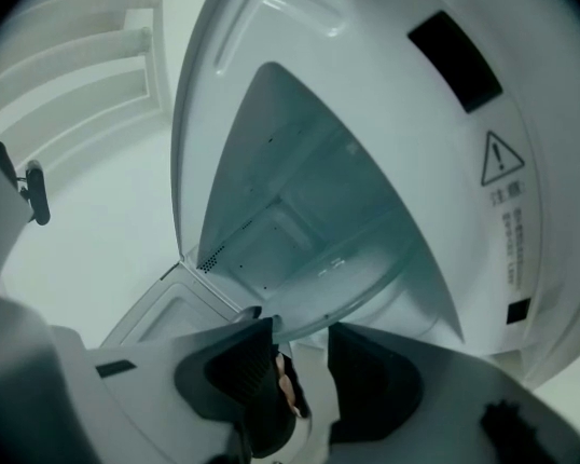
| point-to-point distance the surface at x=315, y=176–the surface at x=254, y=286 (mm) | 246 |
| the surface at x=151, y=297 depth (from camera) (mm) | 192 |
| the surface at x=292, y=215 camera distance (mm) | 397 |
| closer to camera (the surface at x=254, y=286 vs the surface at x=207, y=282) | surface at x=207, y=282 |
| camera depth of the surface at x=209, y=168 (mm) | 73 |
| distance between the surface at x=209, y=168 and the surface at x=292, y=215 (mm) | 328 |
